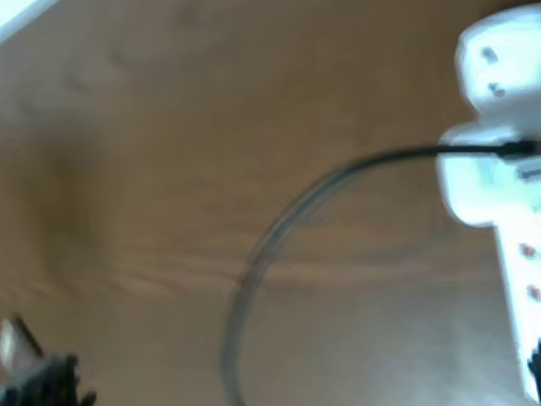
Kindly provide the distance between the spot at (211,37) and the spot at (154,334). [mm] 288 millimetres
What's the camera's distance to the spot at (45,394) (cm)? 8.2 centimetres
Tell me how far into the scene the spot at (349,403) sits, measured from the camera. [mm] 361 millimetres
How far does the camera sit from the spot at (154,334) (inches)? 19.6 inches
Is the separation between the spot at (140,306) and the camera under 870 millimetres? yes
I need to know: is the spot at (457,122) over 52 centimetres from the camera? no
